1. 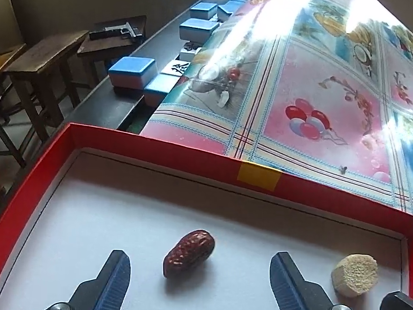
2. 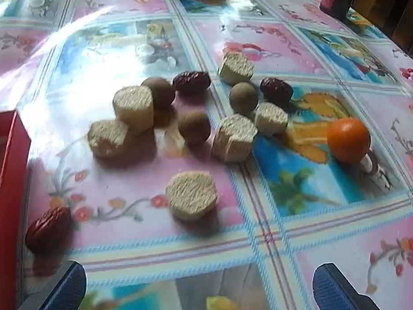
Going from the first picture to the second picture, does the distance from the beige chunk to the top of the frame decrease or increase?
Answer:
Decrease.
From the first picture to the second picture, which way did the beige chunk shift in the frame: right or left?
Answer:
Left.
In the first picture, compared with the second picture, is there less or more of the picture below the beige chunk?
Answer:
Less.
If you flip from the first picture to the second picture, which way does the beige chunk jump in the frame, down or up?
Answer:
Up.
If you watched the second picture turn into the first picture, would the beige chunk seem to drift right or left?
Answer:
Right.
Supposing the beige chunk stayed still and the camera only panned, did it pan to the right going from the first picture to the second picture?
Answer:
Yes.
